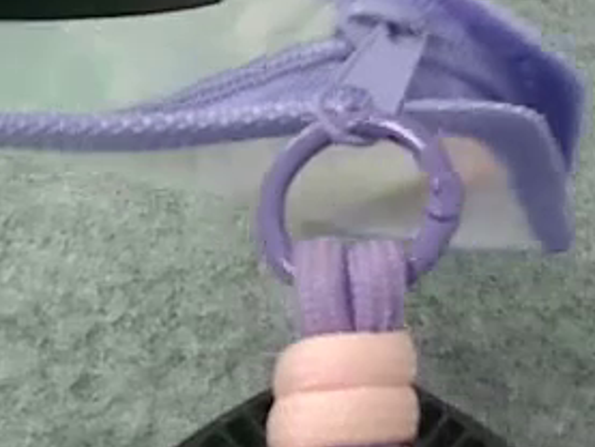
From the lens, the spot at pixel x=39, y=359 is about 35.5 cm away.
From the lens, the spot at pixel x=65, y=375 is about 34.8 cm away.
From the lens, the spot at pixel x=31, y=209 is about 41.2 cm away.
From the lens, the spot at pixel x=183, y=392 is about 33.6 cm away.
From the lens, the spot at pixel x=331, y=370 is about 11.1 cm away.
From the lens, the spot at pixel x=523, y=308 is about 34.2 cm away.
